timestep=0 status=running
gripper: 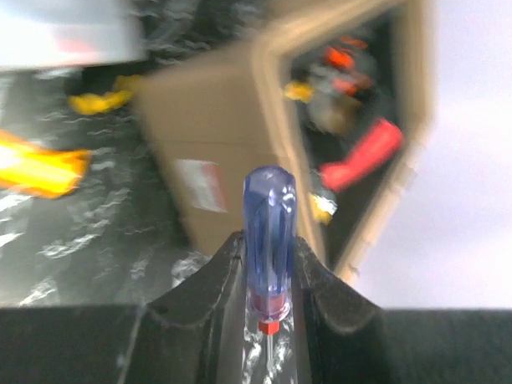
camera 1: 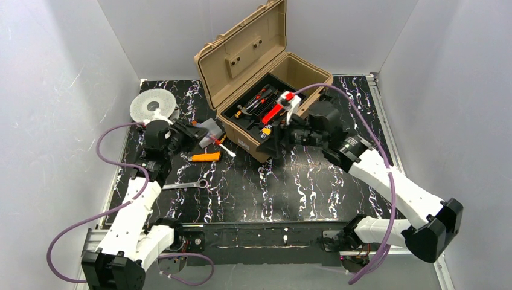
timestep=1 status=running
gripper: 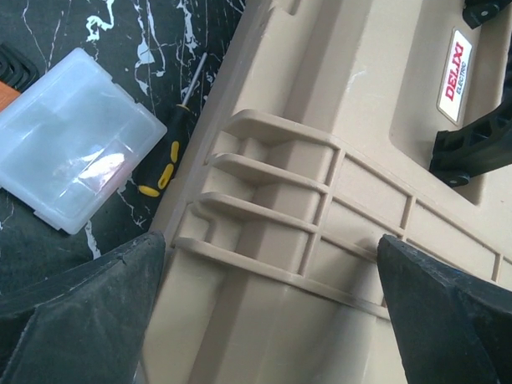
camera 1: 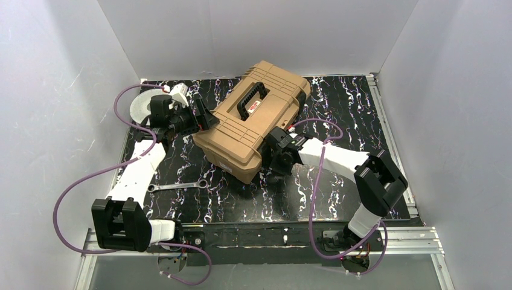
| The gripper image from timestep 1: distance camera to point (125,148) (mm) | 273 |
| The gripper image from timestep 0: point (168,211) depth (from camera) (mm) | 395 |
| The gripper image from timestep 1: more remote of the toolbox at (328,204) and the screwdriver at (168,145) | screwdriver |
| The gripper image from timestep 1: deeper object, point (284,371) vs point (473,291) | point (284,371) |
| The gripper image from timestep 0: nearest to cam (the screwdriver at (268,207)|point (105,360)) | point (105,360) |
